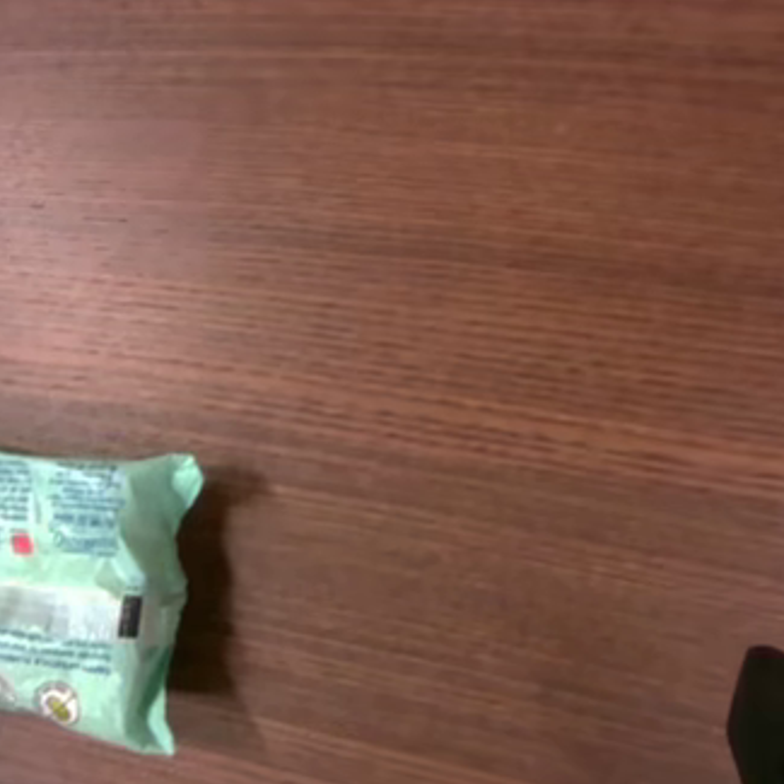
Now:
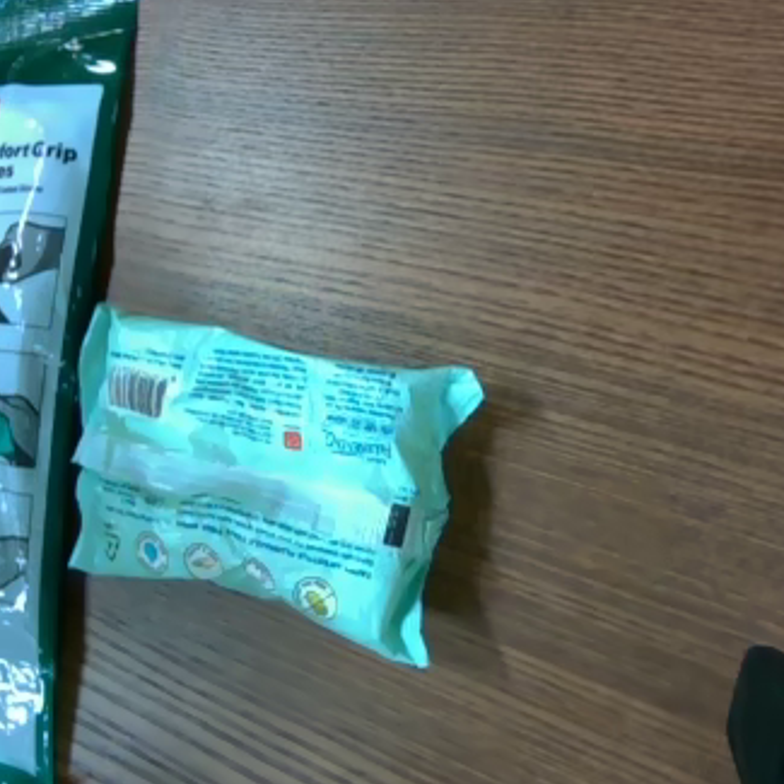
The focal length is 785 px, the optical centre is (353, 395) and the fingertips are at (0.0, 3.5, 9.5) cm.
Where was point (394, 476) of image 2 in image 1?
[124, 568]
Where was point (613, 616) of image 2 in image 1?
[352, 671]
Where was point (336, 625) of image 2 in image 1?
[81, 727]
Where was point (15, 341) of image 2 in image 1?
out of view
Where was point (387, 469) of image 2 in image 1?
[116, 561]
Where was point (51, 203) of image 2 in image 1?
out of view
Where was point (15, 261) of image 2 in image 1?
out of view
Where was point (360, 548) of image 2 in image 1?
[95, 644]
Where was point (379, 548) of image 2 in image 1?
[115, 642]
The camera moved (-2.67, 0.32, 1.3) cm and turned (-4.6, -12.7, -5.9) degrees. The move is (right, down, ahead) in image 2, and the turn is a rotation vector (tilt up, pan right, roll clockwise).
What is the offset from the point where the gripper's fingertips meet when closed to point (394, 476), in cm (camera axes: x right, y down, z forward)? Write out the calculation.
In image 1: (124, 568)
Lens distortion: small
Without the rotation = (124, 568) rotated by (4.6, 12.7, 5.9) degrees = (293, 483)
Disparity in x = 293 − 394 = -101 px
Pixels from centre = 293 − 353 = -60 px
Depth = (focal length × move right − pixels from centre × move ahead) / disparity = (785 × (-2.67) − (-60) × 1.3) / (-101) = (-2095.95 − (-78)) / (-101) = -2017.95 / (-101) = 20.0 cm
Right of the camera = (x − centre x) × depth / focal length = (394 − 353) × 20.0 / 785 = 1.0 cm
Down from the camera = (y − centre y) × depth / focal length = (476 − 395) × 20.0 / 785 = 2.1 cm
From the fingertips = (right, down, depth) − fingertips = (1.0, 2.1, 20.0) − (0.0, 3.5, 9.5) = (1.0, -1.4, 10.5) cm
Between the fingers? no
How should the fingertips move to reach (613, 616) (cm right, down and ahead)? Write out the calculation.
In image 1: (352, 671)
Lens distortion: small
Without the rotation = (352, 671) rotated by (4.6, 12.7, 5.9) degrees = (501, 614)
Disparity in x = 501 − 613 = -112 px
Pixels from centre = 501 − 353 = 148 px
Depth = (focal length × move right − pixels from centre × move ahead) / disparity = (785 × (-2.67) − 148 × 1.3) / (-112) = (-2095.95 − 192.4) / (-112) = -2288.35 / (-112) = 20.4 cm
Right of the camera = (x − centre x) × depth / focal length = (613 − 353) × 20.4 / 785 = 6.8 cm
Down from the camera = (y − centre y) × depth / focal length = (616 − 395) × 20.4 / 785 = 5.7 cm
From the fingertips = (right, down, depth) − fingertips = (6.8, 5.7, 20.4) − (0.0, 3.5, 9.5) = (6.8, 2.2, 10.9) cm
Between the fingers? no
